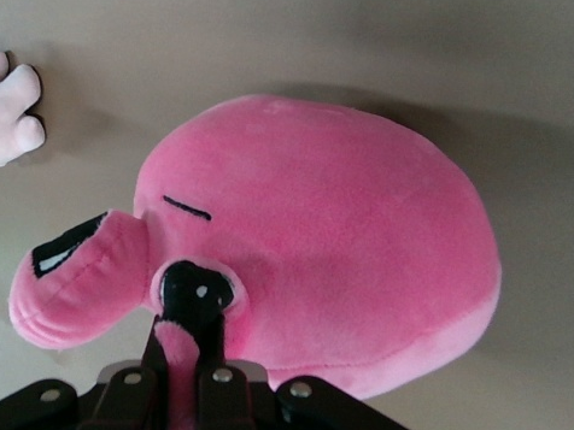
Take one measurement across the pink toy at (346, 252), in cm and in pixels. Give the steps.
Physical size ≈ 17.4 cm
Edge pixels: (108, 212), (499, 279)
Apparent size = sqrt((499 - 108)^2 + (279 - 212)^2) = 397 px
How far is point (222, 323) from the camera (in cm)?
14.9
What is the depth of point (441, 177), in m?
0.212
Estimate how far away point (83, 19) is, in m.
0.434
